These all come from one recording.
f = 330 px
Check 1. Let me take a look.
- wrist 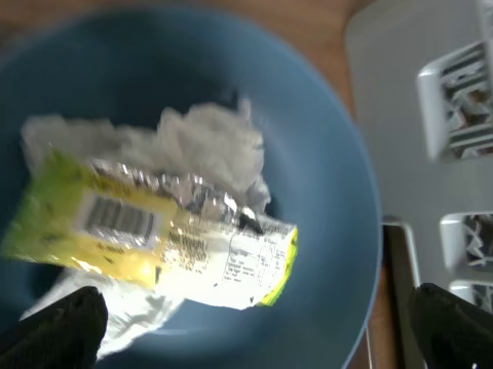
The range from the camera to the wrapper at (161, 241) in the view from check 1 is 14.1 centimeters.
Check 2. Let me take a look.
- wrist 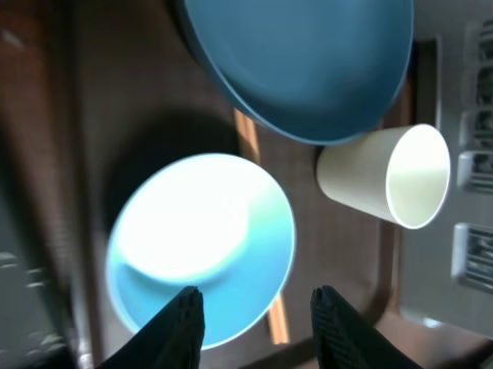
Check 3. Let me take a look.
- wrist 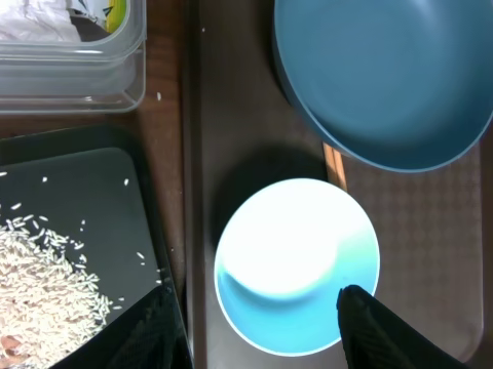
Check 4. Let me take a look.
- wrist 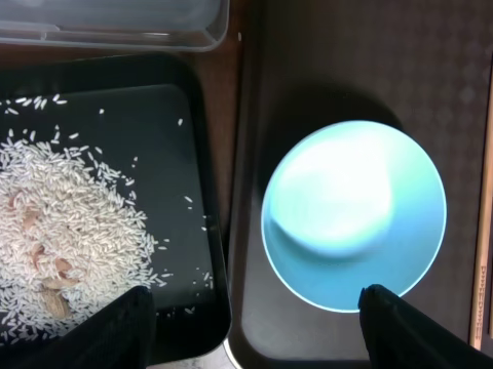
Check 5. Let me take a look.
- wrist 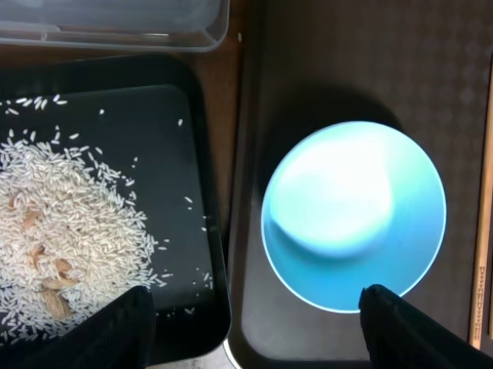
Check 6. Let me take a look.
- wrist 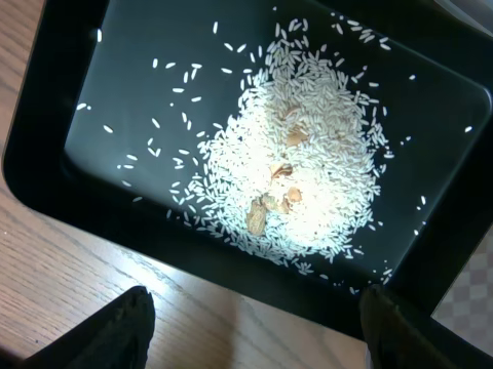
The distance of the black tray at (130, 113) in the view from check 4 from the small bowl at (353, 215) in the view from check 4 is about 18.0 centimeters.
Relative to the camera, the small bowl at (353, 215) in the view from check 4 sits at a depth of 25.3 centimeters.
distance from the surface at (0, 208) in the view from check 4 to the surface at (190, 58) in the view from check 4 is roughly 16.4 centimeters
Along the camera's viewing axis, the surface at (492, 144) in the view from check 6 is 21.0 centimeters out.
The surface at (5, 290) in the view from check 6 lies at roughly 25.8 centimeters from the camera.
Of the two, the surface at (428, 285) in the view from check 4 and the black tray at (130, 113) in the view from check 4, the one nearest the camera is the black tray at (130, 113) in the view from check 4.
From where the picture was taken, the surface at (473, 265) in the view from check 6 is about 24.1 centimeters away.
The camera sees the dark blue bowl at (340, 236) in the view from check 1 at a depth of 19.1 centimeters.
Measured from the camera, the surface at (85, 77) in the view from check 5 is 22.0 centimeters away.
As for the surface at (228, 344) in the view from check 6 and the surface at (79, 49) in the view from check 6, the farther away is the surface at (228, 344) in the view from check 6.
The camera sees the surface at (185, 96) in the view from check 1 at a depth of 18.0 centimeters.
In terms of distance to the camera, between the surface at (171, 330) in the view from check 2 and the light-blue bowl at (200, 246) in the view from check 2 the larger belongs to the light-blue bowl at (200, 246) in the view from check 2.
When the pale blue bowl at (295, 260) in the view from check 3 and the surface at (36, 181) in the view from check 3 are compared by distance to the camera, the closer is the surface at (36, 181) in the view from check 3.
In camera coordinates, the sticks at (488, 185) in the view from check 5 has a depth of 26.7 centimeters.
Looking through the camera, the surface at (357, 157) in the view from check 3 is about 22.7 centimeters away.
